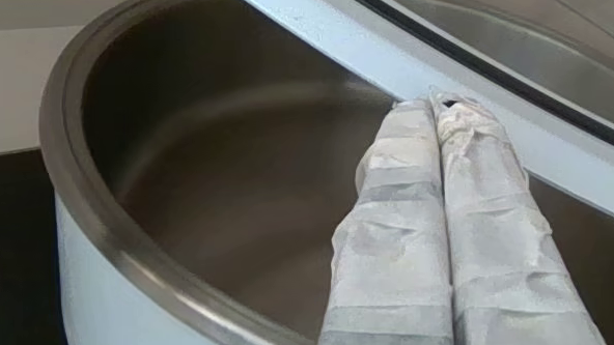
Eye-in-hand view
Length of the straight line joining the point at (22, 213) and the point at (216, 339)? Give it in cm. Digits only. 22.1
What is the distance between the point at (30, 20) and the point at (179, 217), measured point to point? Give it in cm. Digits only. 27.0
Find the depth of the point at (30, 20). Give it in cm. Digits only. 54.8
